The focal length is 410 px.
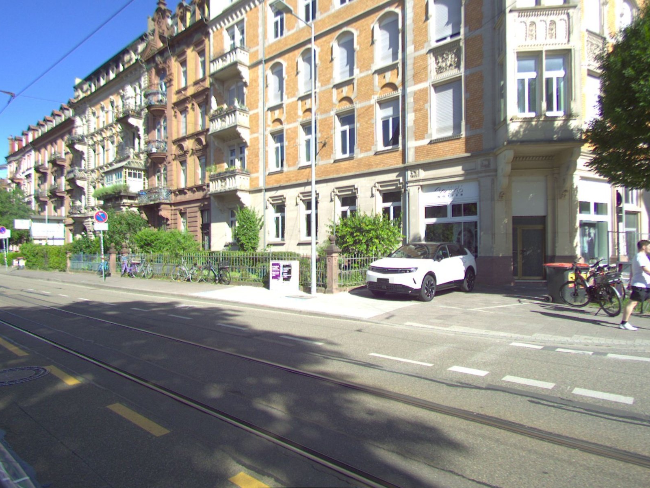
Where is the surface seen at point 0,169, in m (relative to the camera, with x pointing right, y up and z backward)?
(-51.12, 11.32, -61.83)

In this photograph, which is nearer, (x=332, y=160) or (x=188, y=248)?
(x=188, y=248)

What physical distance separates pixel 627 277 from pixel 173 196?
1130 inches

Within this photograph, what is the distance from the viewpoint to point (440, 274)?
12.2 metres

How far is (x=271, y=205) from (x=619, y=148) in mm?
16885

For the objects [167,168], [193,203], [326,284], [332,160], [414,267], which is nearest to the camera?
[414,267]

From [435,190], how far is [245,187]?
1193cm

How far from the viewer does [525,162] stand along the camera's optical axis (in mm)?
15720

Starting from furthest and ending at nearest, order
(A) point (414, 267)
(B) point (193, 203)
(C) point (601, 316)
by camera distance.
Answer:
(B) point (193, 203) → (A) point (414, 267) → (C) point (601, 316)

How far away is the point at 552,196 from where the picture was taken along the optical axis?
15.6 meters

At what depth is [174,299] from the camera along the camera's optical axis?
13027mm

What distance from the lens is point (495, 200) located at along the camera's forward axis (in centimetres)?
1564

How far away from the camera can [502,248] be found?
615 inches

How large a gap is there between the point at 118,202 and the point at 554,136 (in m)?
30.0

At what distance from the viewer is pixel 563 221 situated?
609 inches

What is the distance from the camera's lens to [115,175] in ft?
107

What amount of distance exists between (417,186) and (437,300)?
7737 mm

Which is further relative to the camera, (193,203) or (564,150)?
(193,203)

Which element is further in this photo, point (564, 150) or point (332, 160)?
point (332, 160)

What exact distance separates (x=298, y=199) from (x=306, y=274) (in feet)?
28.0

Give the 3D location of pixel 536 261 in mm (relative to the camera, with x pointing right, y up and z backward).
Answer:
(8075, -651, -15859)

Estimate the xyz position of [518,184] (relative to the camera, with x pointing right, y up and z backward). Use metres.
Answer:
(7.42, 2.23, -15.84)

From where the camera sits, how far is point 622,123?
10431 millimetres
